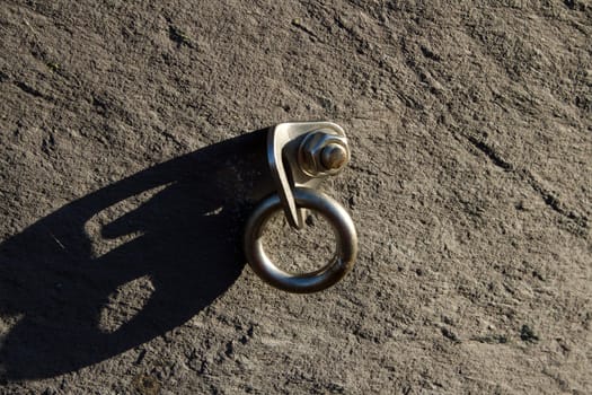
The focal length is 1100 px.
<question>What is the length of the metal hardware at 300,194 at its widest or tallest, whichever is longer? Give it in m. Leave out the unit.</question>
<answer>0.092</answer>
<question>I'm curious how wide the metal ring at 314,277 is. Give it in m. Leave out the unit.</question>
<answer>0.062</answer>
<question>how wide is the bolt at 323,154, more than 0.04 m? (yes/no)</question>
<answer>No</answer>
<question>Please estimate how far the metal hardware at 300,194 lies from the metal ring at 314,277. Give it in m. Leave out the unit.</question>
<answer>0.046</answer>
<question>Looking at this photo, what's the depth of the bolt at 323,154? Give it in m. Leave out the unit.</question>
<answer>0.585</answer>
